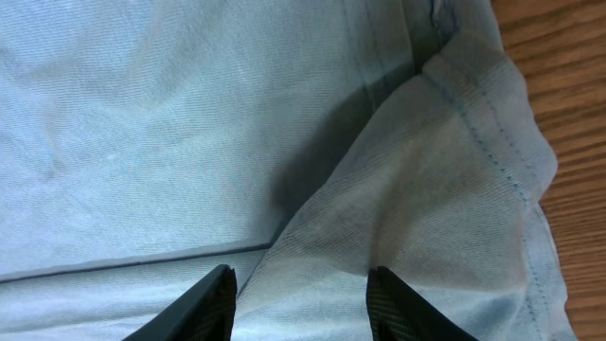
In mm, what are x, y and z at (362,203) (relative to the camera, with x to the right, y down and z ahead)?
(21, 12, 106)

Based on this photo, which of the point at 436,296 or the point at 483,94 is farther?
the point at 436,296

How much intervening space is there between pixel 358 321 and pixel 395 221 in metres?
0.06

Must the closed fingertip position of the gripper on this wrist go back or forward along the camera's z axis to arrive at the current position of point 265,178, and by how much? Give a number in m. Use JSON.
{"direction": "forward", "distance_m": 0.027}

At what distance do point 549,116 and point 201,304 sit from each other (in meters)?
0.12

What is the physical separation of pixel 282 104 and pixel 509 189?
8.1cm

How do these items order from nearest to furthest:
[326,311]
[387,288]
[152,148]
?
[387,288], [152,148], [326,311]

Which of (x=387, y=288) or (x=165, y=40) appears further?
(x=165, y=40)

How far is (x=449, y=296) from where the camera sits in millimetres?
128

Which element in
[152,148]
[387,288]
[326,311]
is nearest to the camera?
[387,288]

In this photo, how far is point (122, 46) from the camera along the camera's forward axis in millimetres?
101

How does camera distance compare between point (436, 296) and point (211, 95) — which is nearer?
point (211, 95)

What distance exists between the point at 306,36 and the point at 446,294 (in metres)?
0.12

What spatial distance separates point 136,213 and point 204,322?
0.08 m

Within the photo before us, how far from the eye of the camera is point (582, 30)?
0.08 metres

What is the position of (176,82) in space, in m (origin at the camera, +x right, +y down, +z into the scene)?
(-0.042, -0.030, 0.105)

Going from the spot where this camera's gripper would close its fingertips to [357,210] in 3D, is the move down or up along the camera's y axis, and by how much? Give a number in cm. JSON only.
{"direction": "up", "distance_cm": 2.0}

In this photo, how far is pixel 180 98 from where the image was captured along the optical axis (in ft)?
0.35

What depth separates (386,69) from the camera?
9.7 cm

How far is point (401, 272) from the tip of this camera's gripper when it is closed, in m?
0.05

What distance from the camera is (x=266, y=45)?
0.320ft

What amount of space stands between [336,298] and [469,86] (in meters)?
0.10

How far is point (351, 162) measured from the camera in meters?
0.10

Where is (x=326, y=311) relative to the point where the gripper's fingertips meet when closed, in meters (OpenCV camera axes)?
(0.012, 0.031, 0.048)

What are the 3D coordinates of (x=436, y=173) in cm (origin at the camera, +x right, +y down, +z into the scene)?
(4.6, 0.1, 10.2)

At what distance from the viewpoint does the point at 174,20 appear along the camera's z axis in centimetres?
9.5

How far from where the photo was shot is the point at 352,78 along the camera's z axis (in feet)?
0.33
